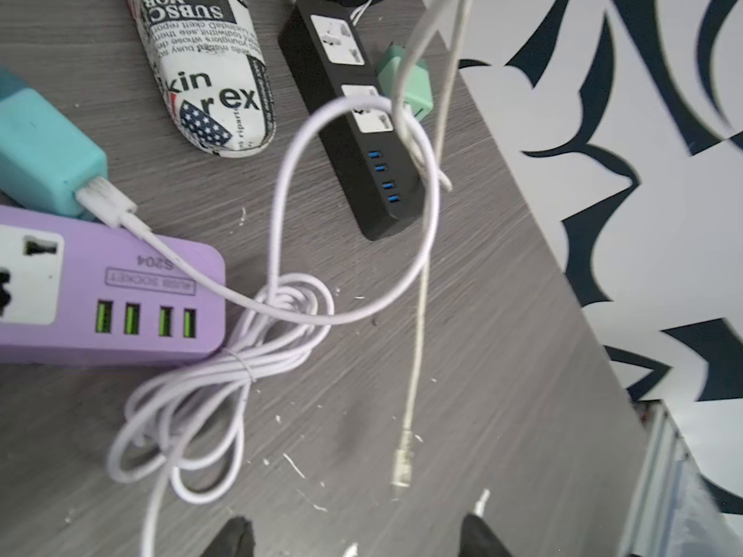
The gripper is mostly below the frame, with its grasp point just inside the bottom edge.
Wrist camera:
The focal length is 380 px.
If the jaws kept going straight ahead, would they pass within 5 centimetres of the black power strip? (yes/no)

No.

What would it take, sideways and vertically, for the arm to point at the teal charger at (x=28, y=148), in centimetres?

Left: 11.4 centimetres, then up: 7.9 centimetres.

